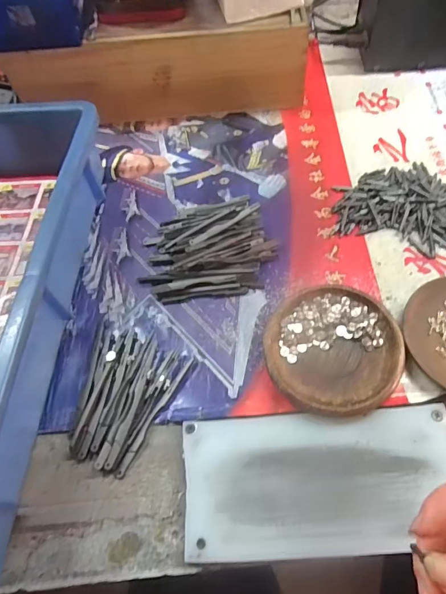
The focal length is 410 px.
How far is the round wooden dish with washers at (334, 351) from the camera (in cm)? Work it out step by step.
Edges: (263, 351), (405, 351)
Actual size ≈ 11.8 cm
Apparent size = 405 − 263 = 142 px
Depth = focal length × actual size / apparent size = 410 × 11.8 / 142 = 34.1 cm
